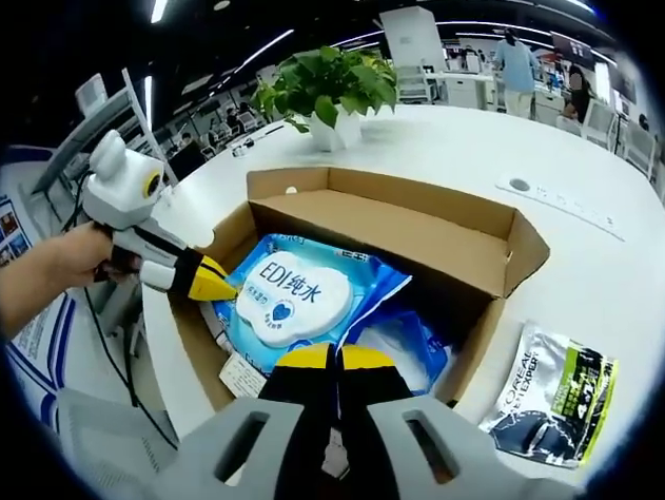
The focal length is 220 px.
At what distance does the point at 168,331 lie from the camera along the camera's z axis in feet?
0.90

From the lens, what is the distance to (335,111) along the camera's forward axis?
397 mm

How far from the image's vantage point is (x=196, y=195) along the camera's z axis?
2.425ft

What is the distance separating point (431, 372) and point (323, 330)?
0.249ft

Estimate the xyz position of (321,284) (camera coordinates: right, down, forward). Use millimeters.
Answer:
(-7, 24, 155)

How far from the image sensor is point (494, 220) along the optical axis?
20.4 centimetres

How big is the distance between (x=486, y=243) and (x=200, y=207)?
2.390 ft

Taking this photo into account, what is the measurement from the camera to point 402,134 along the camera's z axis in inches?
21.06

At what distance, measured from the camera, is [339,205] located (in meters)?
0.27

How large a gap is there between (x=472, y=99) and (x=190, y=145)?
11.423ft

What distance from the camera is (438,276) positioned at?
0.410 ft

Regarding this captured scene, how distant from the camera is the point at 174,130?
13.795 feet

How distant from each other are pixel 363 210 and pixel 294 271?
118 millimetres

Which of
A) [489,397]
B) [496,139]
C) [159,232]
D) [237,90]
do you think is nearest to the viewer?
[489,397]

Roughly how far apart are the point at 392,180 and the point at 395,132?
0.38m

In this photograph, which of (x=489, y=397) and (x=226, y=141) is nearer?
(x=489, y=397)

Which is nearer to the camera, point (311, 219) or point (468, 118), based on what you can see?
point (311, 219)

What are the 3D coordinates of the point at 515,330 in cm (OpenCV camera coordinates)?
(17.1, 7.7, 14.5)

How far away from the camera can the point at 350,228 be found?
18.7cm

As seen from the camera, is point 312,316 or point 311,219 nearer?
point 312,316

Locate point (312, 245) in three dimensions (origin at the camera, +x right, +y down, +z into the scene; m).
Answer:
(-0.017, -0.004, 0.187)

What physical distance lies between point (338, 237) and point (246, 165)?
2.448 feet

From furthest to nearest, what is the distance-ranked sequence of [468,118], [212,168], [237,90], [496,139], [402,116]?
[237,90] > [212,168] > [402,116] > [468,118] > [496,139]
